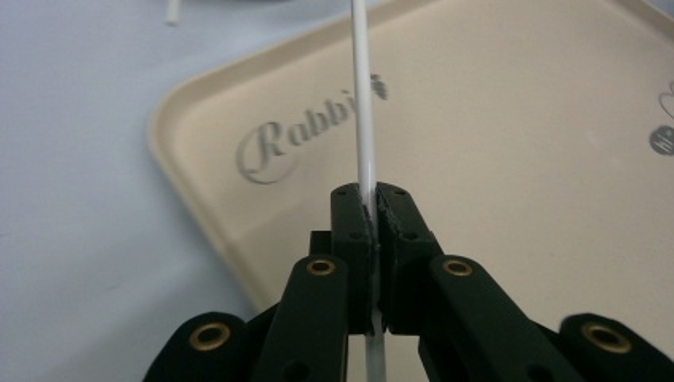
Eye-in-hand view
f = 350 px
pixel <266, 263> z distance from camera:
15 cm
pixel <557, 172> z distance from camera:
20 cm
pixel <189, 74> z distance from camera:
20 cm
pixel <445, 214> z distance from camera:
18 cm
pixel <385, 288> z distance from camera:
8 cm
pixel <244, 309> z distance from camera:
14 cm
